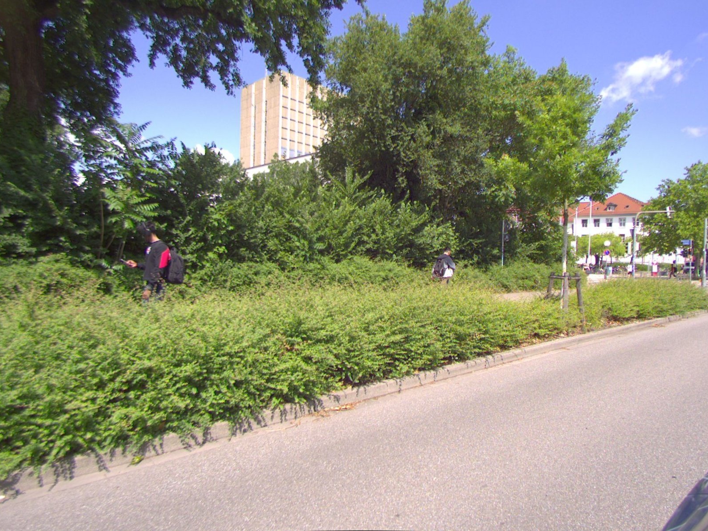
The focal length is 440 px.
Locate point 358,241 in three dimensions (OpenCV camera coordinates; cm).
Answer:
(17, -83, 1568)

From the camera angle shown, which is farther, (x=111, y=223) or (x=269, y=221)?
(x=269, y=221)

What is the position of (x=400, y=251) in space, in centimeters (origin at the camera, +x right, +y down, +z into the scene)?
(165, -48, 1535)

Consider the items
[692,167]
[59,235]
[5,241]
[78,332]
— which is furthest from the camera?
[692,167]

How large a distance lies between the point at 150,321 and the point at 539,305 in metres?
7.10

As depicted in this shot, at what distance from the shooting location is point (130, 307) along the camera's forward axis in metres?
4.57

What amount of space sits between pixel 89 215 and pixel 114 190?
56.6 inches

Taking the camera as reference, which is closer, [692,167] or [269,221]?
[269,221]

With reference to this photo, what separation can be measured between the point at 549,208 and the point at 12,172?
2161 cm

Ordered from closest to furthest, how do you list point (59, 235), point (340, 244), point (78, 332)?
point (78, 332), point (59, 235), point (340, 244)

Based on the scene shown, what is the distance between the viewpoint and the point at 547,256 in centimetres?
2433

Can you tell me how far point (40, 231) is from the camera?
10.3 metres

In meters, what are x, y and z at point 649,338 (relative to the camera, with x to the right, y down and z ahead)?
(6.03, 1.42, 8.82)

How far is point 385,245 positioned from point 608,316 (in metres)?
6.96

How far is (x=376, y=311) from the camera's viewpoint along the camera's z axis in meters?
5.67

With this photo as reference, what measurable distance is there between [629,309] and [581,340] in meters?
3.50

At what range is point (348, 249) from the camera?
14.0 m

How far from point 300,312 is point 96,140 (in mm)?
6477

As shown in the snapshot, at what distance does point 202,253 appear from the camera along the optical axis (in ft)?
35.1

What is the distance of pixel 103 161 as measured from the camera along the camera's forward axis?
1015 centimetres

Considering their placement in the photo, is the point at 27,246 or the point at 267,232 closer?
the point at 27,246

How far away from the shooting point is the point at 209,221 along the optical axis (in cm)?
1066

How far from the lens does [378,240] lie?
1491 cm
